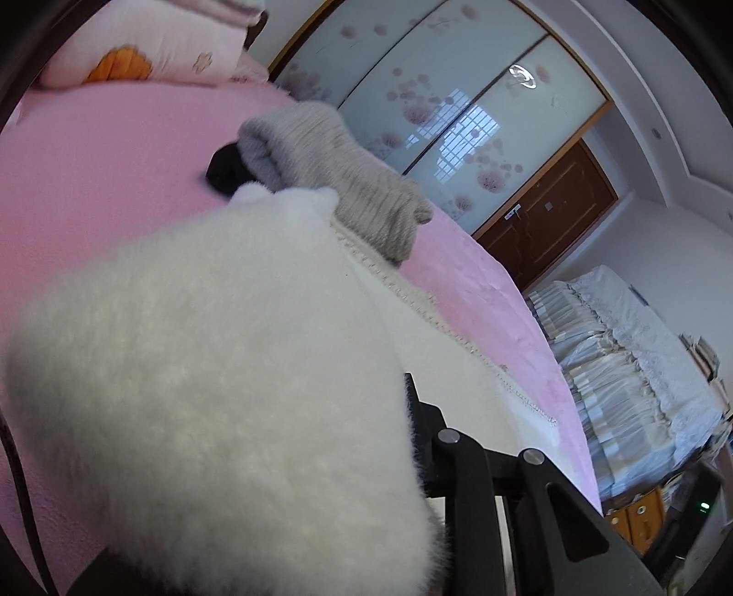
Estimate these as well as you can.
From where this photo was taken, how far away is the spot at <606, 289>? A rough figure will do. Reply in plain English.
The depth is 1.39 meters.
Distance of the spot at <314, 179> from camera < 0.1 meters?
Nope.
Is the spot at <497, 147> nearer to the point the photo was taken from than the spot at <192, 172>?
Nope.
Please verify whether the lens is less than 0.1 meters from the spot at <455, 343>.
Nope.
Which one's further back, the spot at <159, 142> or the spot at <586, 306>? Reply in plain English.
Farther: the spot at <586, 306>
